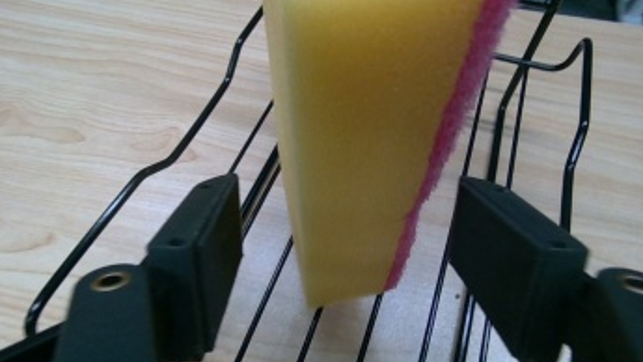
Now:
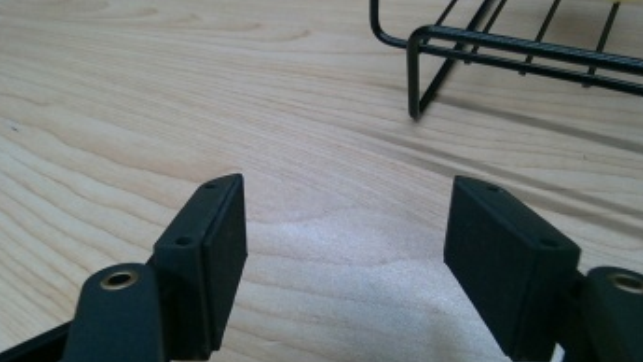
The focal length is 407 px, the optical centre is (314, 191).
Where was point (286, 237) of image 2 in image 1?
out of view
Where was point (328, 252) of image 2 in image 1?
out of view
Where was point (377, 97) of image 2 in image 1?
hidden
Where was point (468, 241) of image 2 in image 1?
on the gripper
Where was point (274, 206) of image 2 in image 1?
out of view
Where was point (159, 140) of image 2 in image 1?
out of view
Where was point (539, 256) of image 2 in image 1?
on the gripper
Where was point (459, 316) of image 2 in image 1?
out of view
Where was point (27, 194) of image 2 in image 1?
out of view
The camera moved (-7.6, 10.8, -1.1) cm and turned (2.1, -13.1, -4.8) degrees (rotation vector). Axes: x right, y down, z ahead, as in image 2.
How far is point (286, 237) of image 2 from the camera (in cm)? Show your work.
Match in image 1: out of view, so can't triangulate
Depth by eye ~ 14.8 cm
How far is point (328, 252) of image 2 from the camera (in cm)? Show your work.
Match in image 1: out of view, so can't triangulate
Depth by eye ~ 14.1 cm
